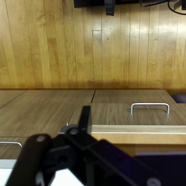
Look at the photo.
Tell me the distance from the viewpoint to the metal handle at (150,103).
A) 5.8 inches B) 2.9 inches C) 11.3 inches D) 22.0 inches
D)

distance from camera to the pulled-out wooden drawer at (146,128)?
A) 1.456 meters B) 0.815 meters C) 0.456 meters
C)

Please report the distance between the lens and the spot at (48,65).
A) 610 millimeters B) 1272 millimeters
B)

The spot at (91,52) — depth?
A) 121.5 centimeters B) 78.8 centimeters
A)

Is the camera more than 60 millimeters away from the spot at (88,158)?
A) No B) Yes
B)

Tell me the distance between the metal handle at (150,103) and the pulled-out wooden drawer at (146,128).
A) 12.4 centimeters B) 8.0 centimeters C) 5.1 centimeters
A)

